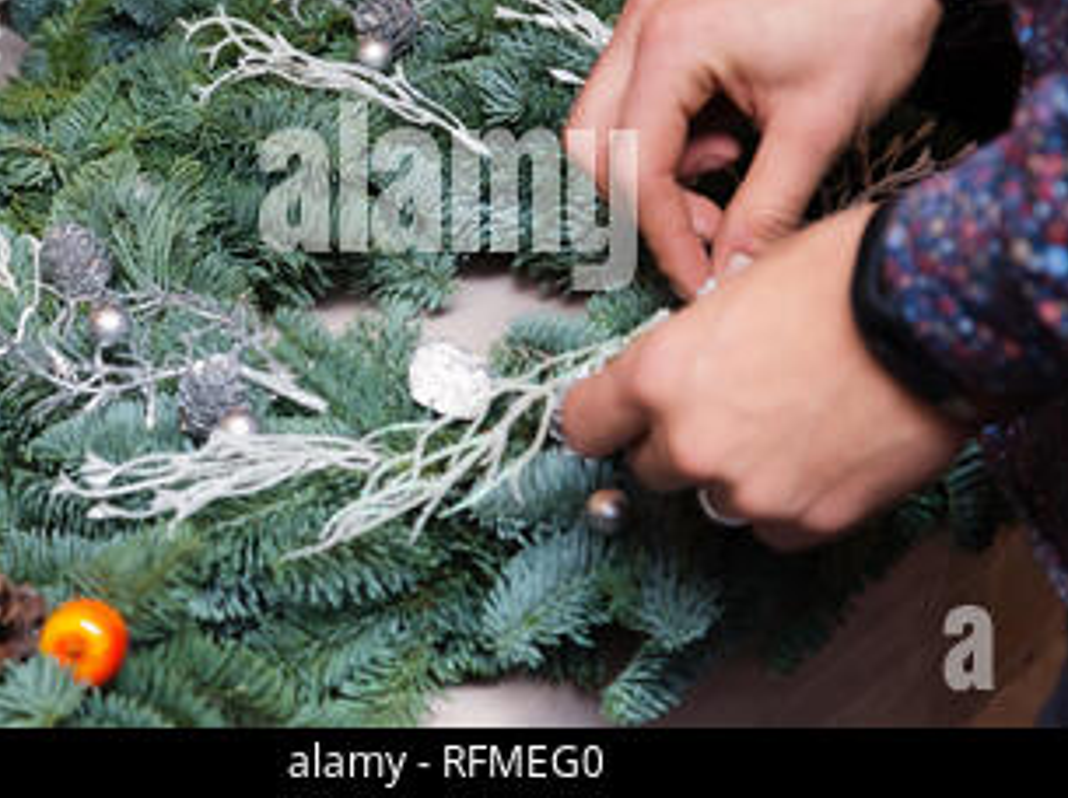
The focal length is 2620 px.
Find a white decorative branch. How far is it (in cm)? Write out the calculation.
Location: (386, 460)
Endpoints: (57, 488), (660, 320)
Apparent size = √((660 − 57)² + (488 − 320)²) = 626 px
Physical size ≈ 21.2 cm
Depth = focal length × physical size ÷ apparent size = 2620 × 21.2 ÷ 626 = 88.7 cm
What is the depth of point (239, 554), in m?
0.869
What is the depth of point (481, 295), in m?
1.046
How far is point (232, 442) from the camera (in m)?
0.882
